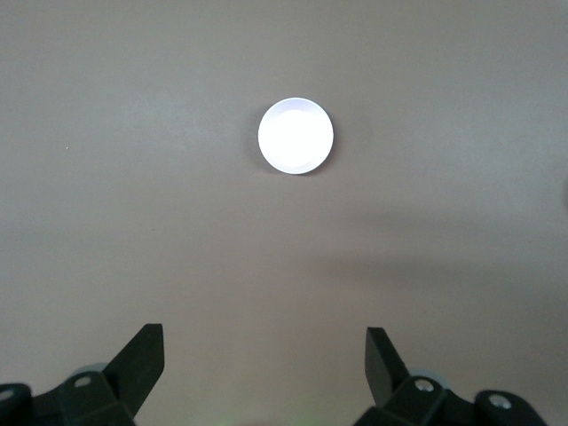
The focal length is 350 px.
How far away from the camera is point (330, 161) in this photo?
600 mm

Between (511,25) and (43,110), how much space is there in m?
0.81

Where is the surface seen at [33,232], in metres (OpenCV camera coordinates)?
(-0.469, 0.028, 0.631)

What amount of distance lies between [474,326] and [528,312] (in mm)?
100

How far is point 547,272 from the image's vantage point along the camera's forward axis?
613 mm

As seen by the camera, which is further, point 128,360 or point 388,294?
point 388,294

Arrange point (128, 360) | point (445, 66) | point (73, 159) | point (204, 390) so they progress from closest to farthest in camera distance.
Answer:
point (128, 360) → point (445, 66) → point (73, 159) → point (204, 390)

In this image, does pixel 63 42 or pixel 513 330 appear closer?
pixel 63 42

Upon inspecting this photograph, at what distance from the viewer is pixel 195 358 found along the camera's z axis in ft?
2.15

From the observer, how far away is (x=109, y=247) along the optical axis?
631mm

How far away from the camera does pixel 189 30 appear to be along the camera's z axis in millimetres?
576

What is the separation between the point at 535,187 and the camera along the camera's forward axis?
59.5 cm

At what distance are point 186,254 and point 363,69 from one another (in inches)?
17.62

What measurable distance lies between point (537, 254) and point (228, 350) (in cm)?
59.1

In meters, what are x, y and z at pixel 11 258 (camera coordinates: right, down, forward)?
(-0.515, 0.078, 0.639)

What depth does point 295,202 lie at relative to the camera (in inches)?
24.06

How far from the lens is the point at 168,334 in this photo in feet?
2.13

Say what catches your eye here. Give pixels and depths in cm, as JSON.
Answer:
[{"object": "pink bowl", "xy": [296, 134], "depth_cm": 59.1}]
